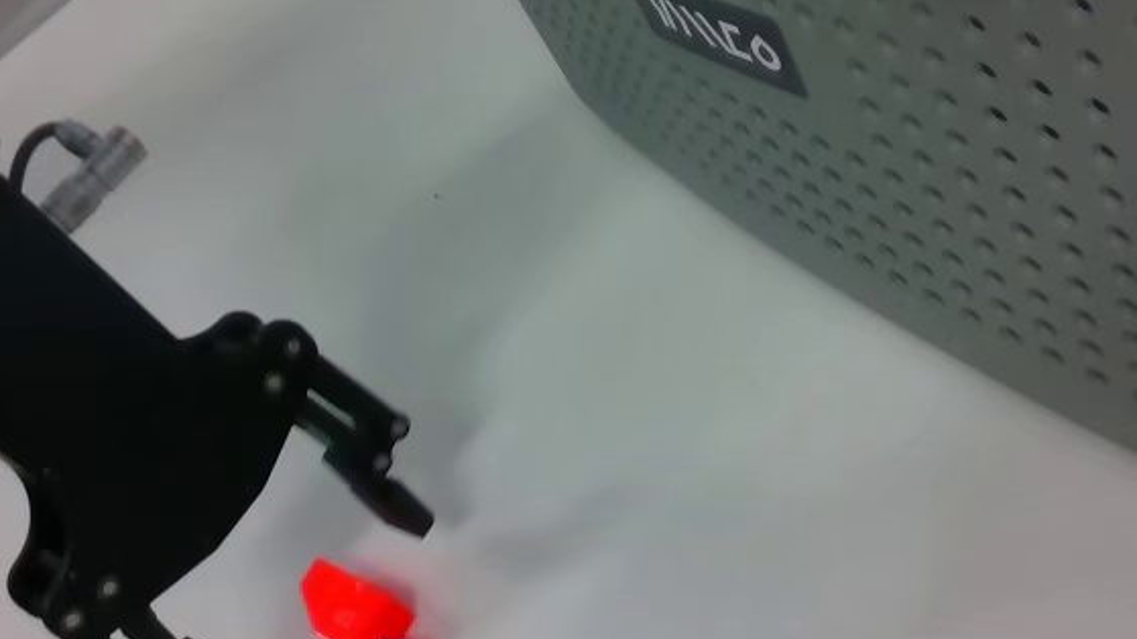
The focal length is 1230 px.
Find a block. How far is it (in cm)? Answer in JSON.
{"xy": [361, 615], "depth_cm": 34.0}
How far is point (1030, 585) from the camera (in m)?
0.27
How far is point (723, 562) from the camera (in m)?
0.31
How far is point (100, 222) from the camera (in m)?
0.56
